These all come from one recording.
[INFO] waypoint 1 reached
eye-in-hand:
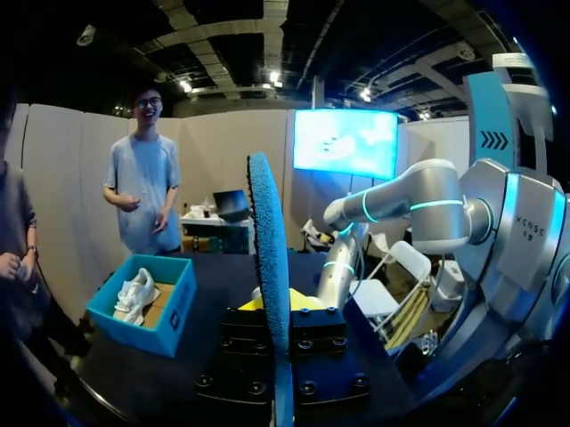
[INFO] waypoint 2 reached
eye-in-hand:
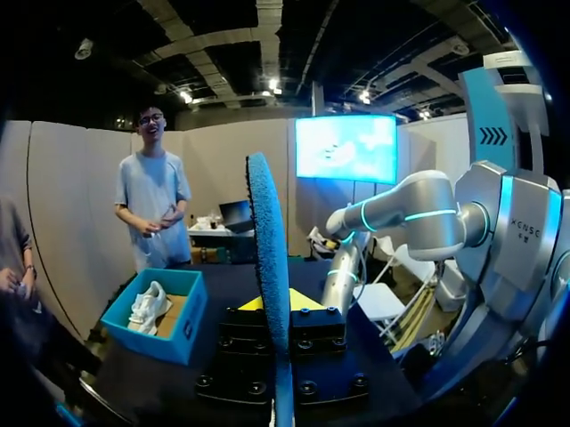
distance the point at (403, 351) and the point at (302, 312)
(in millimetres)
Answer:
1254
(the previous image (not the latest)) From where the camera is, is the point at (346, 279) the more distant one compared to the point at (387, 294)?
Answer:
nope
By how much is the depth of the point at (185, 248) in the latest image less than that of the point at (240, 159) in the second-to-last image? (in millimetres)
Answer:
1138
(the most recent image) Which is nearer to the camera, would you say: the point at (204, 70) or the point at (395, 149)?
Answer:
point at (395, 149)
